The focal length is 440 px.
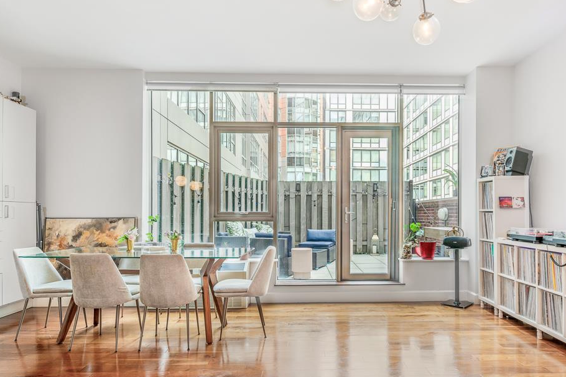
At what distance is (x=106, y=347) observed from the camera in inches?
151

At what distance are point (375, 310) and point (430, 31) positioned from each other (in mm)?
3536

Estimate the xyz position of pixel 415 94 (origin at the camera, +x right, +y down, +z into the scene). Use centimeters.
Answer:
(176, -123, 578)

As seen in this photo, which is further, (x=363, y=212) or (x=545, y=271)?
(x=363, y=212)

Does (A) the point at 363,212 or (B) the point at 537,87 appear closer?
(B) the point at 537,87

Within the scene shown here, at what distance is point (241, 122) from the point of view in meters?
5.88

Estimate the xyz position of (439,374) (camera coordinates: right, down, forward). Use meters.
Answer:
(1.11, 1.32, 2.97)

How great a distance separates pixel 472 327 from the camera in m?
4.21

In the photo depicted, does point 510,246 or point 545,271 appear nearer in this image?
point 545,271

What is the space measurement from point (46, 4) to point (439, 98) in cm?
453

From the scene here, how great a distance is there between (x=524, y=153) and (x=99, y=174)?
500 cm

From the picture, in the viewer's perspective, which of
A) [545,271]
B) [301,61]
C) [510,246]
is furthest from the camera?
[301,61]

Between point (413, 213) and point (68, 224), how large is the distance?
4383mm

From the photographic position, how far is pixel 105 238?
18.0 ft

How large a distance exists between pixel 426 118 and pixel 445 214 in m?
1.32

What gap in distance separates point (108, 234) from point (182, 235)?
0.87 metres

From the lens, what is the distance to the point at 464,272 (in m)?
5.47

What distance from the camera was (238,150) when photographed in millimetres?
5887

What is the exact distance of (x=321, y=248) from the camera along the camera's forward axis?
5.82 m

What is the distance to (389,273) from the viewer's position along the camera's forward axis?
228 inches

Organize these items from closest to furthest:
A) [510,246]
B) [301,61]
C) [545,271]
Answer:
[545,271] → [510,246] → [301,61]

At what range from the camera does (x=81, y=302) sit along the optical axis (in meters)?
3.78

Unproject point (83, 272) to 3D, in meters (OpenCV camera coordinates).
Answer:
(-1.63, 0.70, 3.70)
